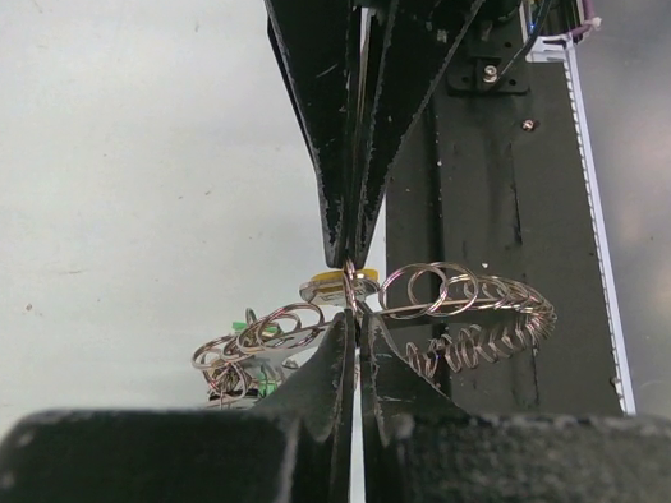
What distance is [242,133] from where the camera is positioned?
40.3cm

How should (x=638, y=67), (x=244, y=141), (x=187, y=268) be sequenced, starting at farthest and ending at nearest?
(x=638, y=67)
(x=244, y=141)
(x=187, y=268)

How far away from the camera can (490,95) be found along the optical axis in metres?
0.418

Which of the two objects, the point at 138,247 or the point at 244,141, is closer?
the point at 138,247

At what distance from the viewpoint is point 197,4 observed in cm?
45.3

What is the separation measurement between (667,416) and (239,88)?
0.405 metres

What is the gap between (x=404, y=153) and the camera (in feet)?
1.343

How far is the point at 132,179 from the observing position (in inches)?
15.30

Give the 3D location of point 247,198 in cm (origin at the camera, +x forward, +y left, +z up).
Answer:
(38.3, 6.6, 4.0)

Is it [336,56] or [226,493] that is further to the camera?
[336,56]

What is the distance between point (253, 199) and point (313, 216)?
0.155 feet

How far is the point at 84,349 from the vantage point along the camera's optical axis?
1.117ft

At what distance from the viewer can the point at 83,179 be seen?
38.9 cm

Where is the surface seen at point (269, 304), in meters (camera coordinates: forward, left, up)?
(0.350, 0.046, -0.037)

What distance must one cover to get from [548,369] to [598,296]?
0.070 m

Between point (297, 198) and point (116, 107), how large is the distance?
167 millimetres

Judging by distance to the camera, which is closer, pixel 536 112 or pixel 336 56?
pixel 336 56

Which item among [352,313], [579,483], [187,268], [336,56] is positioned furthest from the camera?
[187,268]

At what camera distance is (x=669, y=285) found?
0.358 m

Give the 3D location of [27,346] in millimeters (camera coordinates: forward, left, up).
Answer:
(341, 205, -64)

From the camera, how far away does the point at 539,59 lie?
434 millimetres

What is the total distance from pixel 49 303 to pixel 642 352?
41.7cm

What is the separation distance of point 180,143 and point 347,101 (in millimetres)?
318
